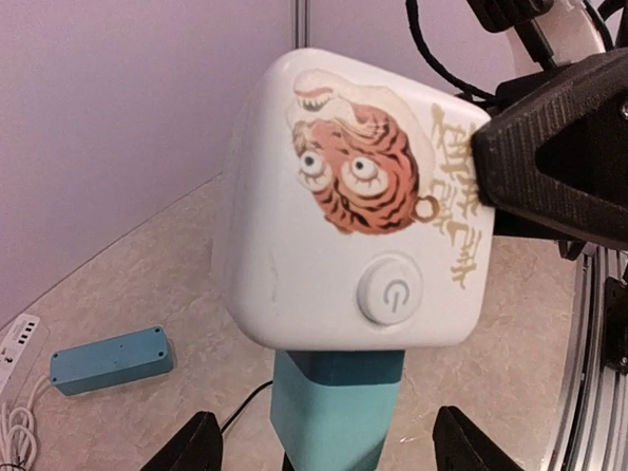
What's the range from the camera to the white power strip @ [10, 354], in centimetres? 36.3
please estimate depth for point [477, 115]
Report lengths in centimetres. 7.3
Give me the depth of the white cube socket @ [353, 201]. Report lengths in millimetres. 65
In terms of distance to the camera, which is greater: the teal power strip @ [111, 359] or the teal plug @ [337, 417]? teal power strip
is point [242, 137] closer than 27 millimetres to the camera no
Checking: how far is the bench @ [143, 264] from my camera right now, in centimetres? 54.4
